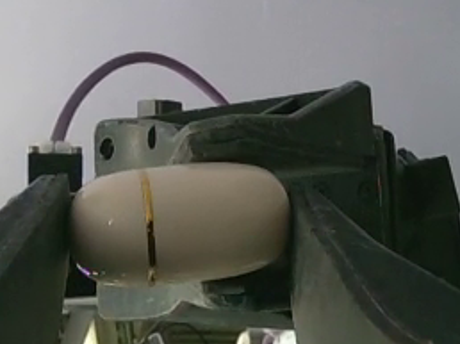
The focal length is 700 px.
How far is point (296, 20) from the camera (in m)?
0.650
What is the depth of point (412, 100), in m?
0.674
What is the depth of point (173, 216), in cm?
12.5
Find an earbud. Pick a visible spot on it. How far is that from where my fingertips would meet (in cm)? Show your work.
Where the fingertips would meet: pixel (178, 204), depth ~ 14.9 cm
Earbud: pixel (202, 220), depth ~ 12.6 cm
Ahead = object depth - fingertip depth = 12.6 - 14.9 = -2.3 cm
Right of the fingertips ~ 0.5 cm
Down from the fingertips ~ 0.0 cm
Total distance = sqrt(ahead**2 + right**2 + down**2) = sqrt((-2.3)**2 + 0.5**2 + 0.0**2) = 2.4 cm
